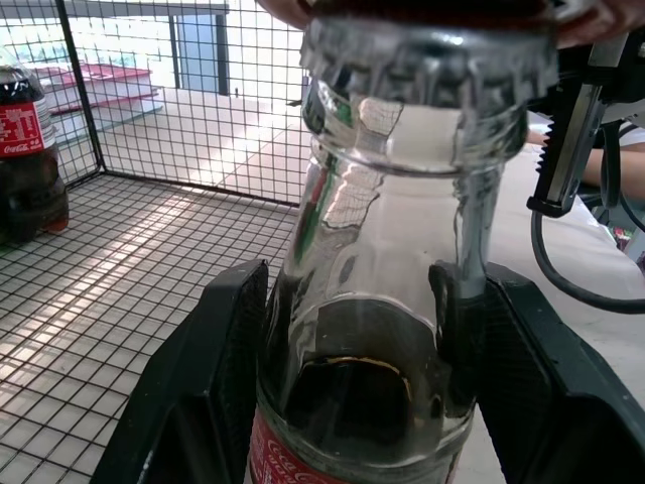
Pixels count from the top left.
Q1. Which one is closer to the lens, pixel <598, 59> or pixel <51, 349>, in this image?
A1. Pixel <598, 59>

Q2. Which one is closer to the lens, pixel <555, 116> or pixel <490, 414>, in this image?
A2. Pixel <490, 414>

Q3. Which one is closer to the lens, pixel <271, 439> or pixel <121, 336>, in this image?
A3. Pixel <271, 439>

Q4. What distance is pixel <417, 464> from the camera at?
A4. About 7.7 centimetres

